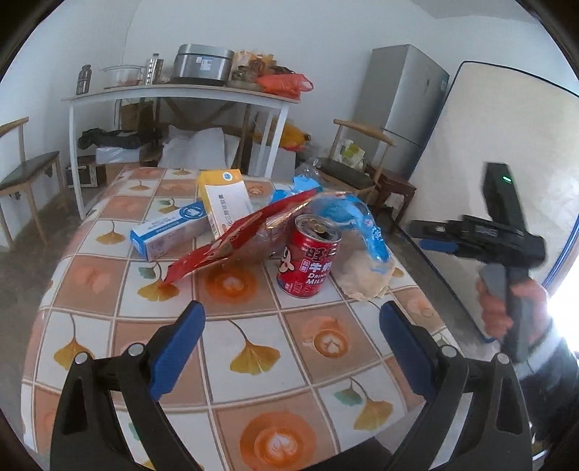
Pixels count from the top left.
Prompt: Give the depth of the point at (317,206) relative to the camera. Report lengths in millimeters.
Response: 278 mm

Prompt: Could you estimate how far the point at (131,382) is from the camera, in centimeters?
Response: 4.8 cm

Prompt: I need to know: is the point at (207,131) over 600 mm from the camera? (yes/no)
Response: yes

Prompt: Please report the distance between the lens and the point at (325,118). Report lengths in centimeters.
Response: 195.7 cm

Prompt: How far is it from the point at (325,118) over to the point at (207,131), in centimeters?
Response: 126.3 cm

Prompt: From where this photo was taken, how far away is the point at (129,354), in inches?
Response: 2.4 in

